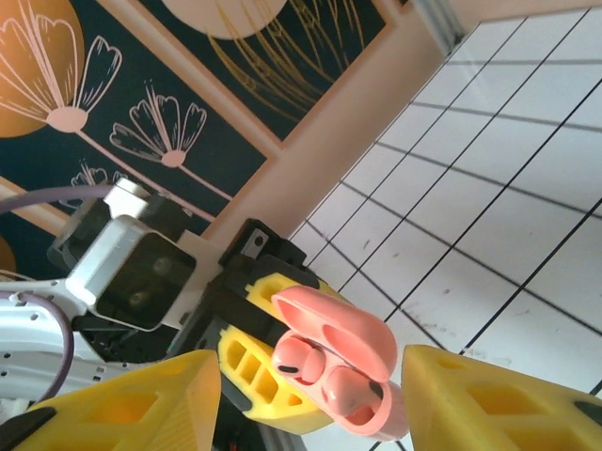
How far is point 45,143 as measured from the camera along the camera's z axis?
0.589 metres

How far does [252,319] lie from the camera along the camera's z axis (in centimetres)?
19.4

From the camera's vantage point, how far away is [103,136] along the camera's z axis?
24.27 inches

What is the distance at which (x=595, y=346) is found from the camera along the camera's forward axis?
12.14 inches

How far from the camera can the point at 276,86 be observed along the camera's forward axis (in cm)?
69.1

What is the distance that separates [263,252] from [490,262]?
0.305 meters

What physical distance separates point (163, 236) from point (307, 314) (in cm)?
7.3

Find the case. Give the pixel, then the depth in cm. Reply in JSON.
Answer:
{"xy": [342, 333], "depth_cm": 12.6}

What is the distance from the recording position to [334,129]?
0.758 m

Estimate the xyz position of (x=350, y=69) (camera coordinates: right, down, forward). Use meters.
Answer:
(0.098, -0.314, 0.727)

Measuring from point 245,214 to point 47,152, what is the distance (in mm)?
351

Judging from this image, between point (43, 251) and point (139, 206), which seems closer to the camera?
point (139, 206)

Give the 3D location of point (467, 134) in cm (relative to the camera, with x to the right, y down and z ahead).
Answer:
(24.9, -14.2, 55.4)

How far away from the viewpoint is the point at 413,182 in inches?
22.71

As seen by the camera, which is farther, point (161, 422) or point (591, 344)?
point (591, 344)

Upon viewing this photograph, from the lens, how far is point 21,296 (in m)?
0.305

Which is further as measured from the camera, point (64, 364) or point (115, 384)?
point (64, 364)

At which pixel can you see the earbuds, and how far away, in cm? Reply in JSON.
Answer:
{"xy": [298, 360], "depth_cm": 14.4}

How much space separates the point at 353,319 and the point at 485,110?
549mm
